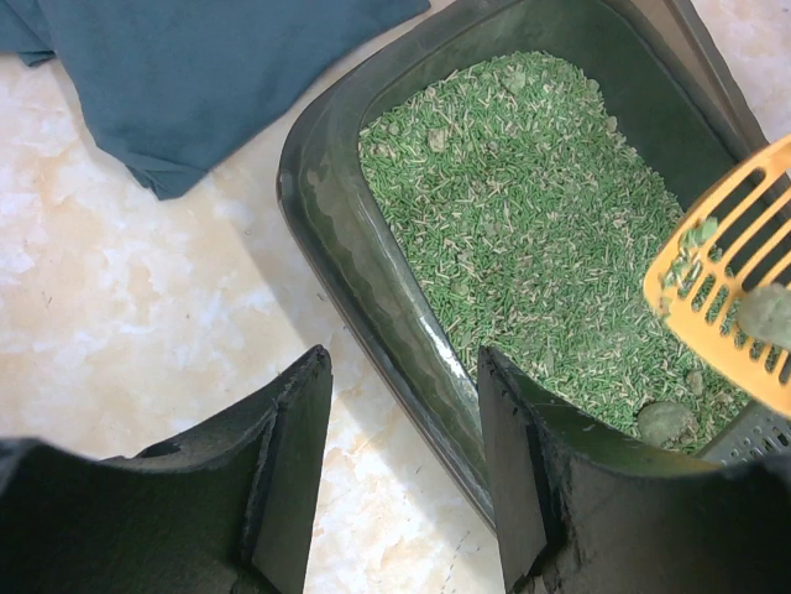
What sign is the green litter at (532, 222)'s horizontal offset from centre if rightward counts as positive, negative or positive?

Positive

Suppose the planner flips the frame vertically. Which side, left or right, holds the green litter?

Right

